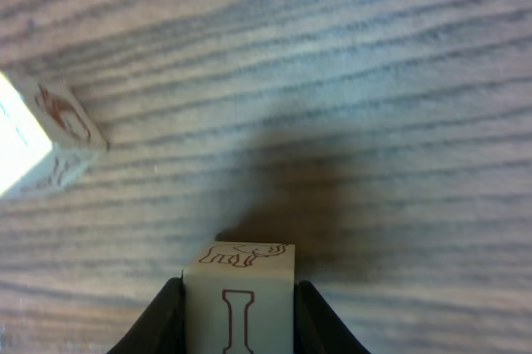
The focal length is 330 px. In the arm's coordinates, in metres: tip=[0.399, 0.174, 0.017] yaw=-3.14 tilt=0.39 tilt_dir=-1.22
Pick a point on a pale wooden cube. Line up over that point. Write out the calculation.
Pale wooden cube: at (25, 140)
Spot straight below the gripper: (249, 298)
Gap right in the image: about -0.067 m
Gap up in the image: about 0.046 m
Image right, in the arm's axes = (cos(yaw), sin(yaw)) = (cos(-3.14), sin(-3.14)) = (-1.000, -0.002)
Image up, in the arm's axes = (-sin(yaw), cos(yaw)) = (0.002, -1.000)
Move = gap right * image right + gap up * image up = -0.067 * (-1.000, -0.002) + 0.046 * (0.002, -1.000) = (0.067, -0.046) m
Target = tip + move = (0.399, 0.174) + (0.067, -0.046) = (0.466, 0.128) m
Length of the move = sqrt(0.067^2 + (-0.046)^2) = 0.081 m
Lined up before the move (within 0.02 m)? 0.081 >= 0.02, so no
